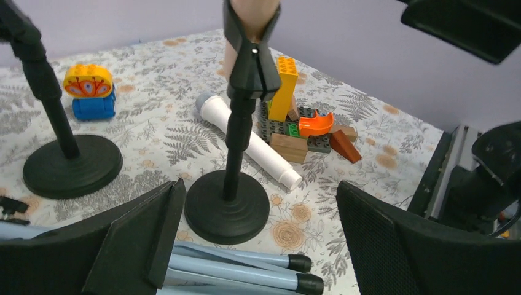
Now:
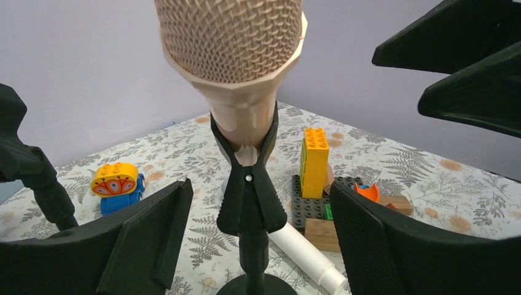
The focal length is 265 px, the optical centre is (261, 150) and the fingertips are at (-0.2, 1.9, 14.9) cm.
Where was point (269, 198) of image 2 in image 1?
[269, 73]
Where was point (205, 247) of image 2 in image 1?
[180, 150]
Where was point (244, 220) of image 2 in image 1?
[249, 81]
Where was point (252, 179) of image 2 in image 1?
[258, 52]
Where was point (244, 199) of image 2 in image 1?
[251, 67]
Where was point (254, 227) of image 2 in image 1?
[258, 91]
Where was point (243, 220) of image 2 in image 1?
[249, 81]
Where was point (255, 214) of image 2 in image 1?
[258, 80]
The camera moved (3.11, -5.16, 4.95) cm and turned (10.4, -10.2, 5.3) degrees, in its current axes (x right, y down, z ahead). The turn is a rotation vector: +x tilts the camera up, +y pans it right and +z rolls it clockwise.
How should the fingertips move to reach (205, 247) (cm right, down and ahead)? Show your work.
Same point in image 1: (180, 150)
Lens distortion: small
Corrected for the turn = (180, 150) rotated by (-10.4, 10.2, -5.3) degrees = (231, 203)
Shift in y = 203 - 247 = -44 px
Pixels from centre = 203 - 150 = 53 px
Depth = (focal length * move down - pixels from centre * move ahead) / shift = (265 * (-5.16) - 53 * 4.95) / (-44) = (-1367.4 - 262.35) / (-44) = -1629.75 / (-44) = 37.0 cm
Right of the camera = (x - centre x) * depth / focal length = (205 - 261) * 37.0 / 265 = -7.8 cm
Down from the camera = (y - centre y) * depth / focal length = (247 - 150) * 37.0 / 265 = 13.5 cm
From the fingertips = (right, down, depth) - fingertips = (-7.8, 13.5, 37.0) - (-0.2, 1.9, 14.9) = (-7.6, 11.6, 22.1) cm
Between the fingers? no
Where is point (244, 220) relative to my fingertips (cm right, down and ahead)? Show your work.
Same point in image 1: (249, 81)
Lens distortion: small
Corrected for the turn = (249, 81) rotated by (-10.4, 10.2, -5.3) degrees = (292, 130)
Shift in y = 130 - 220 = -90 px
Pixels from centre = 130 - 150 = -20 px
Depth = (focal length * move down - pixels from centre * move ahead) / shift = (265 * (-5.16) - (-20) * 4.95) / (-90) = (-1367.4 - (-99)) / (-90) = -1268.4 / (-90) = 14.1 cm
Right of the camera = (x - centre x) * depth / focal length = (244 - 261) * 14.1 / 265 = -0.9 cm
Down from the camera = (y - centre y) * depth / focal length = (220 - 150) * 14.1 / 265 = 3.7 cm
From the fingertips = (right, down, depth) - fingertips = (-0.9, 3.7, 14.1) - (-0.2, 1.9, 14.9) = (-0.7, 1.8, -0.8) cm
Between the fingers? yes
